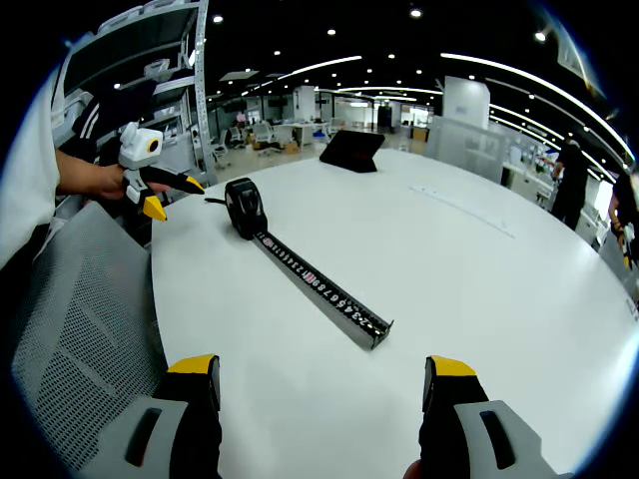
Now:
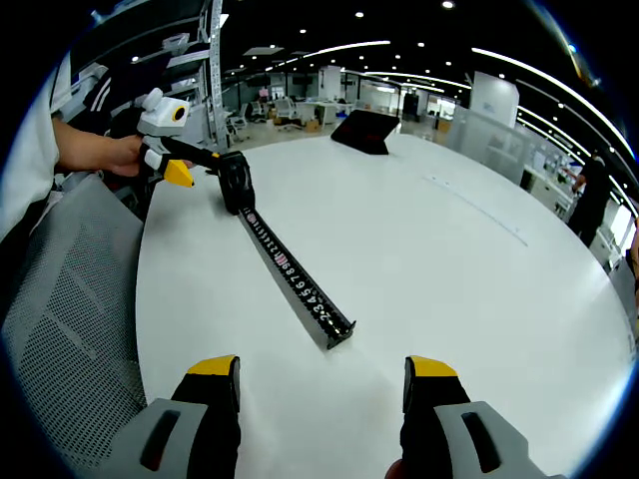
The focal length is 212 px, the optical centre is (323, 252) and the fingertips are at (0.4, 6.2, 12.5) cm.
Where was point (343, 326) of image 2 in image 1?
[381, 327]
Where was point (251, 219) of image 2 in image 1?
[267, 242]
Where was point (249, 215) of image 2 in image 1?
[264, 239]
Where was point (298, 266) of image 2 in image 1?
[328, 282]
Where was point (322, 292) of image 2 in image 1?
[357, 302]
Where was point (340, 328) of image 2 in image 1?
[380, 329]
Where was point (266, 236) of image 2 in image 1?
[288, 257]
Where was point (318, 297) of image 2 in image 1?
[353, 306]
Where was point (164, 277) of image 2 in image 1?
[186, 303]
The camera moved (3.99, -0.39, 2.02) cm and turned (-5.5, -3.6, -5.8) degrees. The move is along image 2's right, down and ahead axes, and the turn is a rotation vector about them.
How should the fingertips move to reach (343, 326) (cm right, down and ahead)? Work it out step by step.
In image 1: (381, 327)
Lens distortion: small
Without the rotation = (381, 327) rotated by (5.5, 3.6, 5.8) degrees = (387, 312)
Parallax in x = 387 − 343 = 44 px
Pixels from centre = 387 − 323 = 64 px
Depth = (focal length × move right − pixels from centre × move ahead) / parallax = (212 × 3.99 − 64 × 2.02) / 44 = (845.88 − 129.28) / 44 = 716.6 / 44 = 16.3 cm
Right of the camera ≈ 1.6 cm
Down from the camera ≈ 6.0 cm
From the fingertips = (right, down, depth) − fingertips = (1.6, 6.0, 16.3) − (0.4, 6.2, 12.5) = (1.2, -0.2, 3.8) cm
Between the fingers? no
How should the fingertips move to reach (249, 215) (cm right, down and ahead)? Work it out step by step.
In image 1: (264, 239)
Lens distortion: too large to triangulate
Depth by eye ≈ 27.7 cm
Right of the camera ≈ -10.2 cm
Down from the camera ≈ -5.2 cm
From the fingertips = (right, down, depth) − fingertips = (-10.2, -5.2, 27.7) − (0.4, 6.2, 12.5) = (-10.6, -11.4, 15.2) cm
Between the fingers? no
